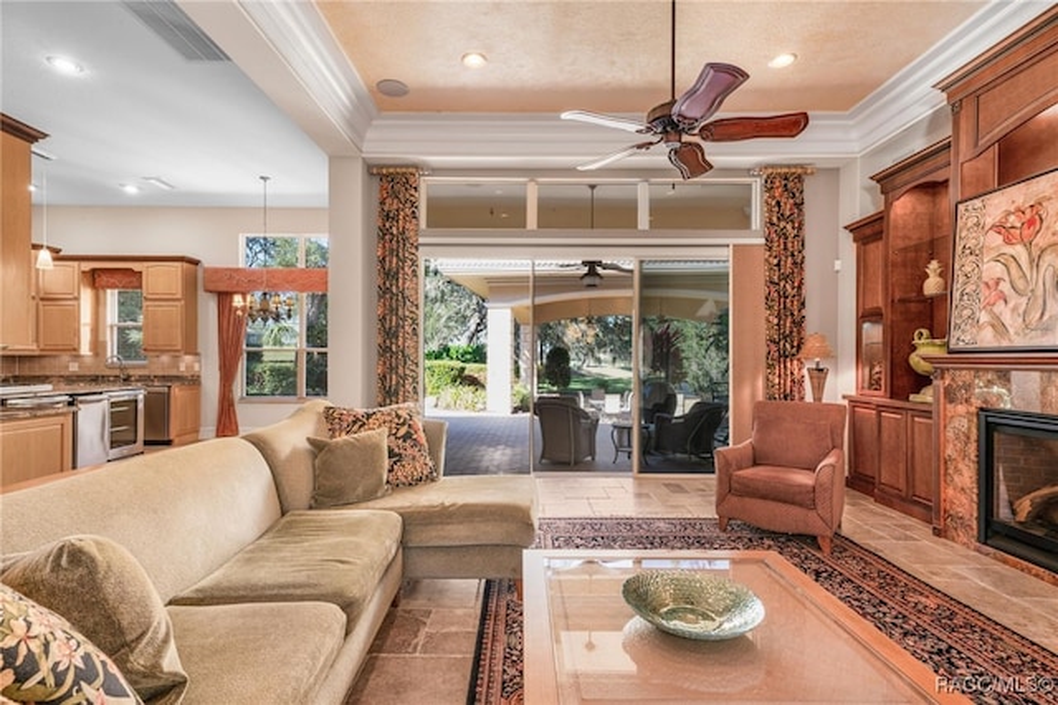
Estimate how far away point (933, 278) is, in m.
4.227
